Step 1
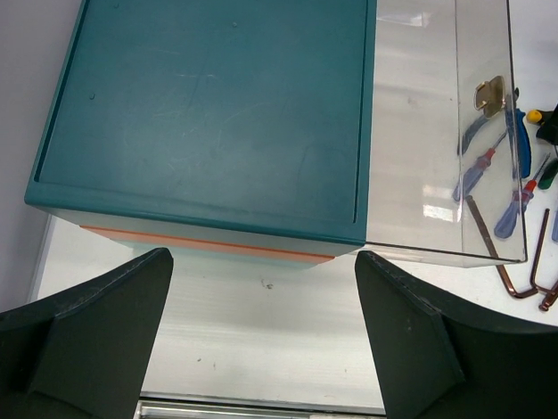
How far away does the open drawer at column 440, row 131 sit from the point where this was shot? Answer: 53.0 centimeters.
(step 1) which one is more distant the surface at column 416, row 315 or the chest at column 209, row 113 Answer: The chest at column 209, row 113.
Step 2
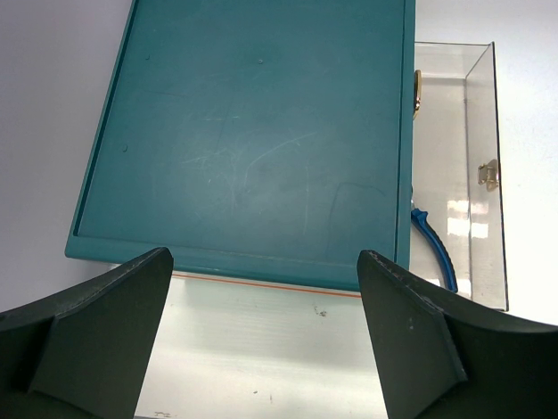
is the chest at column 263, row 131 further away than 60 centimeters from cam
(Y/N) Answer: N.
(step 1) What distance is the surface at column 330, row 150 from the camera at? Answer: 24.9 centimeters.
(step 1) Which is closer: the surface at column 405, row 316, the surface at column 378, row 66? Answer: The surface at column 405, row 316.
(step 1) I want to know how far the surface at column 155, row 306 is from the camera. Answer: 12.9 centimeters.
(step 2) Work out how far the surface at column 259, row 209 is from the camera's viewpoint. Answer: 22.7 centimeters.
